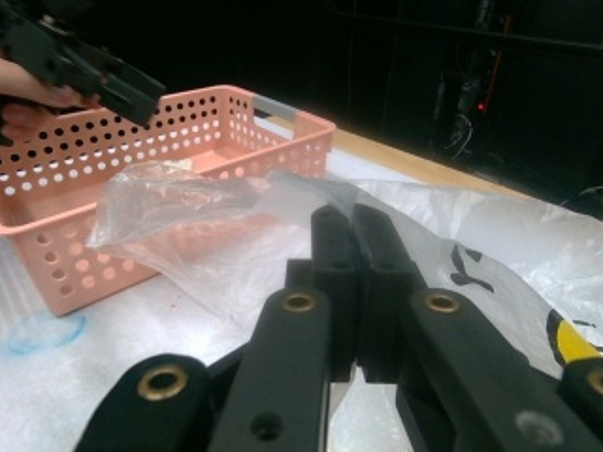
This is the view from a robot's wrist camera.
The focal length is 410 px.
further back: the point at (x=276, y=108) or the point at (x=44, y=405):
the point at (x=276, y=108)
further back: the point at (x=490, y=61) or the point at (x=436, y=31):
the point at (x=490, y=61)
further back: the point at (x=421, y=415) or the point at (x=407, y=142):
the point at (x=407, y=142)
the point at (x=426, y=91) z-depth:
1538 millimetres
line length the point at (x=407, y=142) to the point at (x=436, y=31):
561 millimetres
